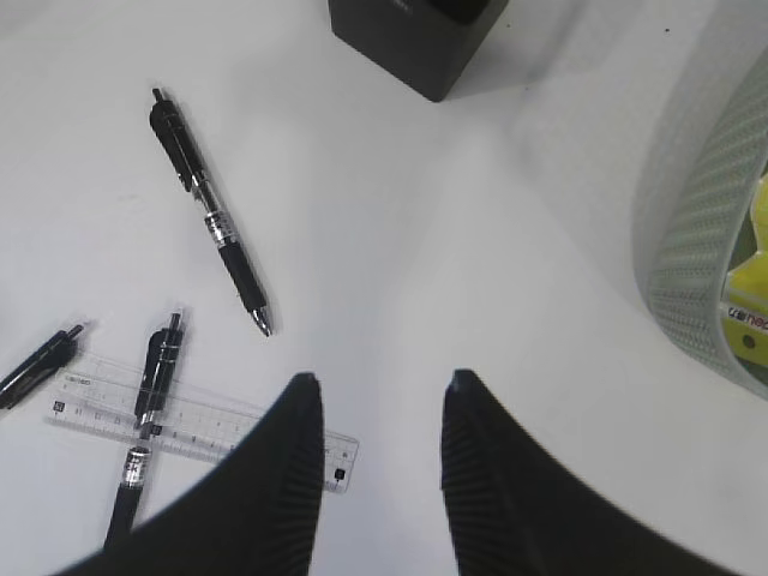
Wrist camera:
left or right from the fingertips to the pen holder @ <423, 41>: right
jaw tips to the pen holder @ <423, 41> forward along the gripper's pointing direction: 18 cm
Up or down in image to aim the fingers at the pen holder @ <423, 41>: up
